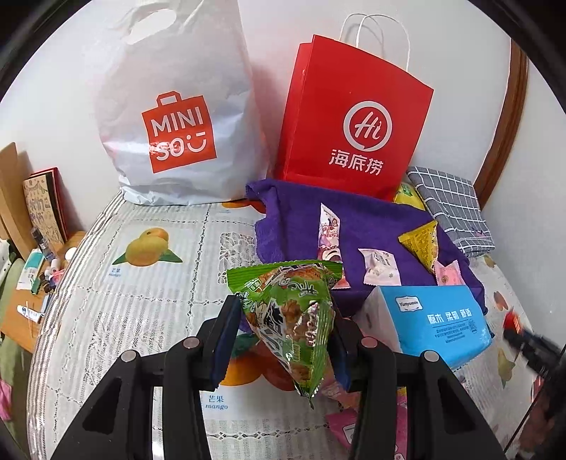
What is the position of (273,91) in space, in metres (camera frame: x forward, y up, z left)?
(0.318, 0.276, 0.011)

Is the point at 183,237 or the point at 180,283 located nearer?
the point at 180,283

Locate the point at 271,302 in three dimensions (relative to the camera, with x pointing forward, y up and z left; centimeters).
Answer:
(9.7, -2.6, 0.4)

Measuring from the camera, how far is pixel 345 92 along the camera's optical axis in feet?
0.787

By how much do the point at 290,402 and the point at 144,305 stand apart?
0.511 ft

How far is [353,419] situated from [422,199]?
0.431m

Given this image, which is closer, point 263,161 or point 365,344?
point 365,344

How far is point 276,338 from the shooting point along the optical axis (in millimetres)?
92

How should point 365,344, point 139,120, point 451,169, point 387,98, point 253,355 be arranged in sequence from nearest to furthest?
point 365,344, point 253,355, point 139,120, point 387,98, point 451,169

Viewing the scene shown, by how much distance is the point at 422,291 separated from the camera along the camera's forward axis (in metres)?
0.170

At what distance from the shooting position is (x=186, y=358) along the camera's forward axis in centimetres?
6.6

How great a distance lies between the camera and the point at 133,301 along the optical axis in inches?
6.76

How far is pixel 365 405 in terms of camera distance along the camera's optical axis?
47 mm

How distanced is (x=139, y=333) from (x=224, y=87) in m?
0.266

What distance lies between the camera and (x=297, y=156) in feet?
1.018

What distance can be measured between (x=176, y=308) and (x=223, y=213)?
0.516 ft

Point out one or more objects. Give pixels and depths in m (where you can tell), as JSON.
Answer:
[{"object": "lace cloth", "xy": [149, 304]}, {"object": "white packet", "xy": [379, 265], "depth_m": 0.239}, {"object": "green snack", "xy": [294, 318], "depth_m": 0.085}, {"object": "long pink-and-white packet", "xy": [329, 229], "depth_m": 0.265}, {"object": "yellow pyramid packet", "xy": [421, 243], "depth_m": 0.286}, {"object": "pink packet", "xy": [449, 272], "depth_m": 0.253}]

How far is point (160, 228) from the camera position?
25.4 cm
